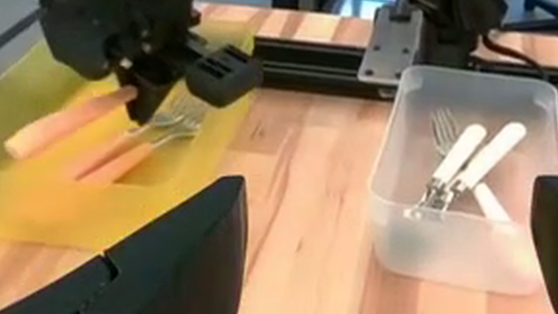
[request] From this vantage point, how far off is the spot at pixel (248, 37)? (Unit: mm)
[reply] 603 millimeters, roughly.
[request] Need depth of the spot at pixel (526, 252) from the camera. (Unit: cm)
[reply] Estimated at 37.9 centimeters.
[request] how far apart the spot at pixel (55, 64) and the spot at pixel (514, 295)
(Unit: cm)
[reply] Around 44.3 centimeters, point to point.
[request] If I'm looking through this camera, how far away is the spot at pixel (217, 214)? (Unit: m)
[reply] Around 0.092 meters.
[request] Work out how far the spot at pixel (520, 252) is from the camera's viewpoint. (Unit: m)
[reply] The spot at pixel (520, 252) sits about 0.381 meters away.
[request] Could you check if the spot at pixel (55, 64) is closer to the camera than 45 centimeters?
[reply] no
